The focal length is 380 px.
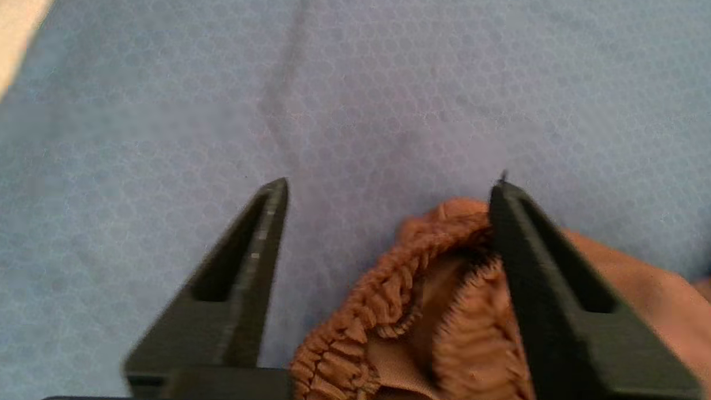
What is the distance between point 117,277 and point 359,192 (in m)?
0.10

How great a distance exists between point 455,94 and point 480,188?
1.77 inches

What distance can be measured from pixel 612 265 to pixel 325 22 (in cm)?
15.5

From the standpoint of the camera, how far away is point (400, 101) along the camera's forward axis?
16.9 centimetres

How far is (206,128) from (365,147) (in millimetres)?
67

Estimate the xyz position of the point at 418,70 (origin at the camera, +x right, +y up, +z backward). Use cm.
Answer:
(2.9, 5.9, -17.1)

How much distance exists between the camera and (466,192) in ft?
0.57

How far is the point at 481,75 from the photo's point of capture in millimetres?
177

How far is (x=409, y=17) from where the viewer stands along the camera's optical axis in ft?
0.56

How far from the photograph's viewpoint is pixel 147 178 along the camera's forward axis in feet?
0.50

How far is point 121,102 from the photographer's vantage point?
0.503 ft

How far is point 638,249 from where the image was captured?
0.19 metres

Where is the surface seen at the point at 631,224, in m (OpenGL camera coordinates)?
(0.143, -0.013, -0.191)

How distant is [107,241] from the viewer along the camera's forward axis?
5.86 inches

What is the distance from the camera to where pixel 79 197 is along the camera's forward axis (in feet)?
0.49

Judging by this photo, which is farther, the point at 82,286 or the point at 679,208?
the point at 679,208

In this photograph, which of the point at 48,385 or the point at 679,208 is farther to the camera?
the point at 679,208

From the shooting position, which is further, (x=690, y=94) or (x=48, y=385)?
(x=690, y=94)

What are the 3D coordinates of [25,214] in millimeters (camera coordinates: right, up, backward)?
(-130, -6, -147)

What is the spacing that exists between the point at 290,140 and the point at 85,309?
0.343 feet

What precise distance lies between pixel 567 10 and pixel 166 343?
0.22 meters
